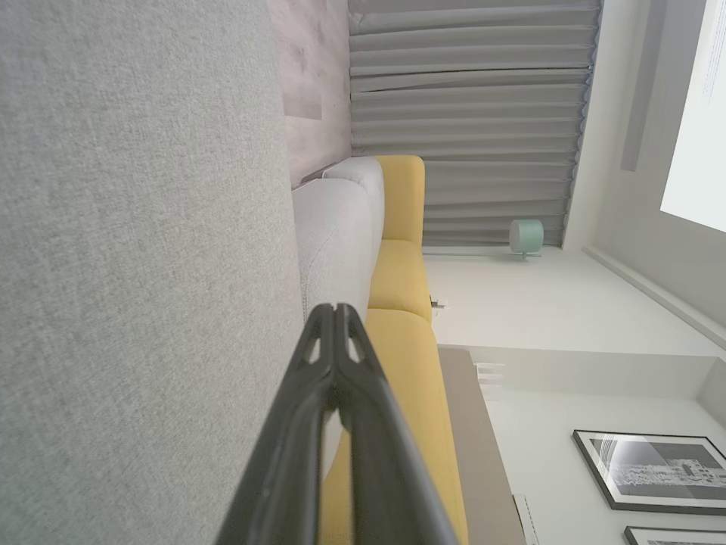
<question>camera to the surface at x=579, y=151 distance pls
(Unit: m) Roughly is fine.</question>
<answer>Depth: 3.39 metres.</answer>
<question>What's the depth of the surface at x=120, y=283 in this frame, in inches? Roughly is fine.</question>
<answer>6 inches or so.</answer>
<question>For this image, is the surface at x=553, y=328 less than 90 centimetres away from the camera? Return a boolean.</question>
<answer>false</answer>
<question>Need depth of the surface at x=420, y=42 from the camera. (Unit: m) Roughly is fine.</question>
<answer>3.23 metres.</answer>
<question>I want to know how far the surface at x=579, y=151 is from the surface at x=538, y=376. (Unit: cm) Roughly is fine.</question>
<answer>Straight line: 231 centimetres.</answer>
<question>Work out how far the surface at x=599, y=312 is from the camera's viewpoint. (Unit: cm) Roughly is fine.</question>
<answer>Approximately 242 centimetres.</answer>
